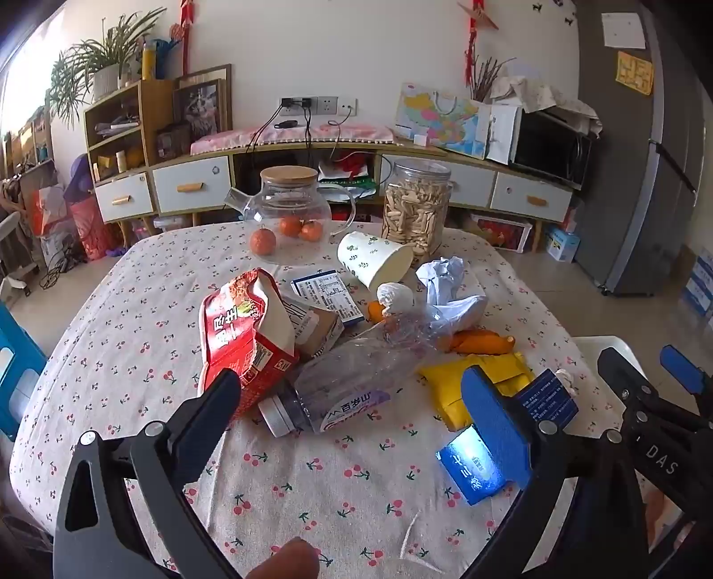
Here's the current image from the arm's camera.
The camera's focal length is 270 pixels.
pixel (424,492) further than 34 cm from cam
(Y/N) N
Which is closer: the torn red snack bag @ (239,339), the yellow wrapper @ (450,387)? The torn red snack bag
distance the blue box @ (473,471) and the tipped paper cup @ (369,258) 26.2 cm
